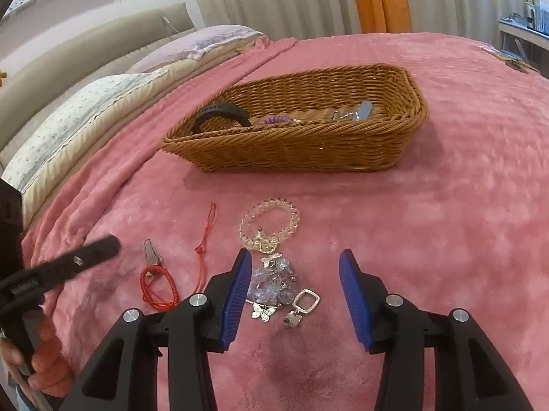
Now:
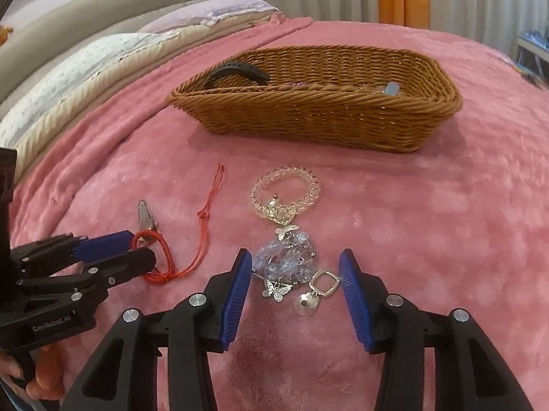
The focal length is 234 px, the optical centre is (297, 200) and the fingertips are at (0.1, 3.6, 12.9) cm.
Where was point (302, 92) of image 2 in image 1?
[274, 130]
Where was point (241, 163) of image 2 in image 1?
[230, 200]
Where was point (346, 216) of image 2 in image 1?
[323, 240]
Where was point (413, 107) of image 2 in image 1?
[376, 129]
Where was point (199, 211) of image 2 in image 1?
[196, 247]
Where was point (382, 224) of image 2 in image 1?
[357, 244]
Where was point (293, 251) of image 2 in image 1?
[274, 278]
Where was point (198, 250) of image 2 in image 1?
[198, 281]
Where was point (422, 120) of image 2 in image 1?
[389, 139]
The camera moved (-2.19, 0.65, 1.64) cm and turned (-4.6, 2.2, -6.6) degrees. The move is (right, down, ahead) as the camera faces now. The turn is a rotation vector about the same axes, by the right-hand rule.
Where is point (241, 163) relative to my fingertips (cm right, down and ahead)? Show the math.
In image 1: (230, 200)
Lens distortion: small
With the camera's turn undone = (230, 200) rotated by (4.6, -2.2, 6.6) degrees = (221, 173)
Parallax in x = 221 − 241 = -20 px
Pixels from centre = 221 − 297 = -76 px
Depth = (focal length × move right − pixels from centre × move ahead) ÷ parallax = (234 × (-2.19) − (-76) × 1.64) ÷ (-20) = (-512.46 − (-124.64)) ÷ (-20) = -387.82 ÷ (-20) = 19.4 cm
Right of the camera = (x − centre x) × depth ÷ focal length = (241 − 297) × 19.4 ÷ 234 = -4.6 cm
Down from the camera = (y − centre y) × depth ÷ focal length = (163 − 200) × 19.4 ÷ 234 = -3.1 cm
Offset = (right, down, depth) − fingertips = (-4.6, -3.1, 19.4) − (0.1, 3.6, 12.9) = (-4.7, -6.7, 6.5) cm
Between the fingers? no
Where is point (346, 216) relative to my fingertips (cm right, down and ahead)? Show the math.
In image 1: (323, 240)
Lens distortion: small
With the camera's turn undone = (323, 240) rotated by (4.6, -2.2, 6.6) degrees = (310, 223)
Parallax in x = 310 − 346 = -36 px
Pixels from centre = 310 − 297 = 13 px
Depth = (focal length × move right − pixels from centre × move ahead) ÷ parallax = (234 × (-2.19) − 13 × 1.64) ÷ (-36) = (-512.46 − 21.32) ÷ (-36) = -533.78 ÷ (-36) = 14.8 cm
Right of the camera = (x − centre x) × depth ÷ focal length = (346 − 297) × 14.8 ÷ 234 = 3.1 cm
Down from the camera = (y − centre y) × depth ÷ focal length = (216 − 200) × 14.8 ÷ 234 = 1.0 cm
Offset = (right, down, depth) − fingertips = (3.1, 1.0, 14.8) − (0.1, 3.6, 12.9) = (3.0, -2.6, 1.9) cm
Between the fingers? no
